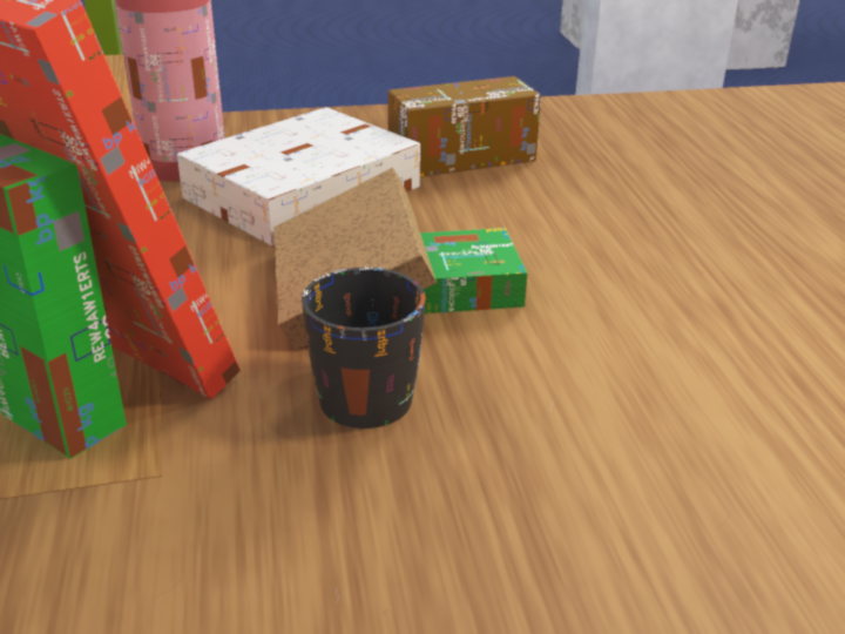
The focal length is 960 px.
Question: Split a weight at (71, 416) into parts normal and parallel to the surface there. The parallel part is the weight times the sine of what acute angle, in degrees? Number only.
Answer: 90

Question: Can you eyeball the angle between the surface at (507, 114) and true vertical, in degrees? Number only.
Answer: 0

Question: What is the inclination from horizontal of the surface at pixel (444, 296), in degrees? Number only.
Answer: 90

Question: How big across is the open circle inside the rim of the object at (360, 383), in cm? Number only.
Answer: 5.2

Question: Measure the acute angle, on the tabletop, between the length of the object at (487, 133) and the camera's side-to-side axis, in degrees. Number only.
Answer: 20

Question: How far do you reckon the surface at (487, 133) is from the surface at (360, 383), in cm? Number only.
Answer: 32.4

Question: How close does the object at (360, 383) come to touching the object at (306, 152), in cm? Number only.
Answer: 14.5

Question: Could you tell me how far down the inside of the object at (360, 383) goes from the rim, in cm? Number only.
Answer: 5.5

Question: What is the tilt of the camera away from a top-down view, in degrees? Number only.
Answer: 58

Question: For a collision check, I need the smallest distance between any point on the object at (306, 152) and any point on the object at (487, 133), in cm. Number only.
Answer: 0.4

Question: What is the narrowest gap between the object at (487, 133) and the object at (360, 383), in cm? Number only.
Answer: 23.9

